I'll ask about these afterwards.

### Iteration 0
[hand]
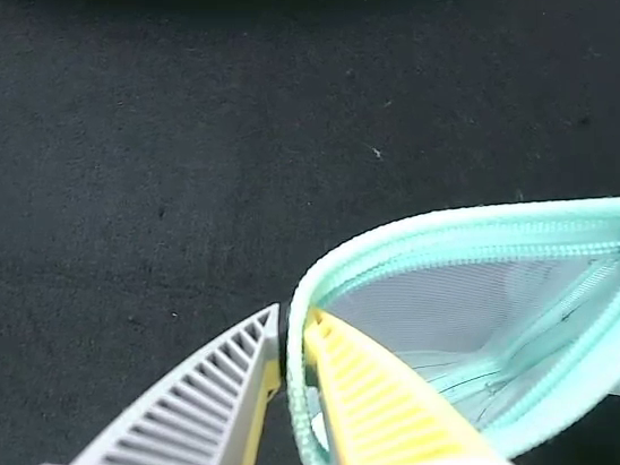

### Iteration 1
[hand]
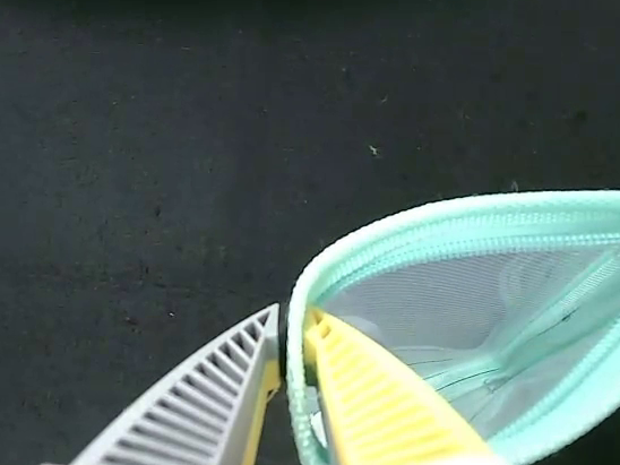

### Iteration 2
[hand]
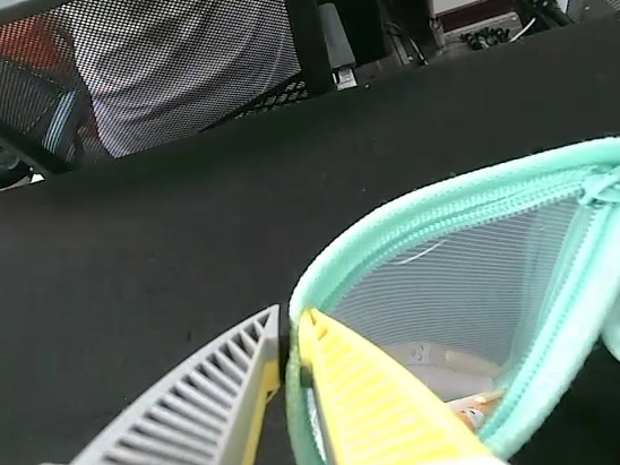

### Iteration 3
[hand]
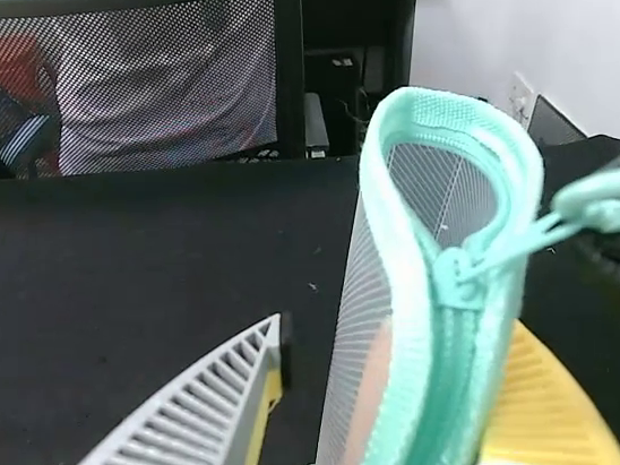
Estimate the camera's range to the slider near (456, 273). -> The distance between the lens and the slider near (456, 273) is 9.2 centimetres.
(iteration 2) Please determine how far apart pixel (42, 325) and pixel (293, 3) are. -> distance from pixel (42, 325) to pixel (293, 3) is roughly 36.6 centimetres
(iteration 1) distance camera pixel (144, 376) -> Pixel (144, 376) sits 27.6 centimetres from the camera.
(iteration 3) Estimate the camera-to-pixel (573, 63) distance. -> Pixel (573, 63) has a depth from the camera of 117.1 centimetres.
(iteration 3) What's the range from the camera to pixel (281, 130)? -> The camera sees pixel (281, 130) at a depth of 66.8 centimetres.
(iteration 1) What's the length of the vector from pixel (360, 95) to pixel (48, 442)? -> A straight line from pixel (360, 95) to pixel (48, 442) would be 25.7 centimetres long.
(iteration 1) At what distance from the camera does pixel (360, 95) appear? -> The distance from the camera to pixel (360, 95) is 30.5 centimetres.
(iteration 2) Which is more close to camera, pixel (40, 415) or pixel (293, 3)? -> Of pixel (293, 3) and pixel (40, 415), the one nearer the lens is pixel (40, 415).
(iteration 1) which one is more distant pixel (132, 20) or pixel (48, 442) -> Of pixel (132, 20) and pixel (48, 442), the one sitting further away is pixel (132, 20).
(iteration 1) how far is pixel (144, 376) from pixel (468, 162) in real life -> Measured point to point, pixel (468, 162) and pixel (144, 376) are 21.6 centimetres apart.
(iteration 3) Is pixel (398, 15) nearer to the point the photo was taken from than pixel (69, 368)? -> No
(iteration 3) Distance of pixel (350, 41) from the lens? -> From where the picture was taken, pixel (350, 41) is about 146.7 centimetres away.
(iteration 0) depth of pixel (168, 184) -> Seen from the camera, pixel (168, 184) lies at a depth of 29.9 centimetres.
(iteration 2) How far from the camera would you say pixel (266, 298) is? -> Pixel (266, 298) is at a depth of 36.0 centimetres.
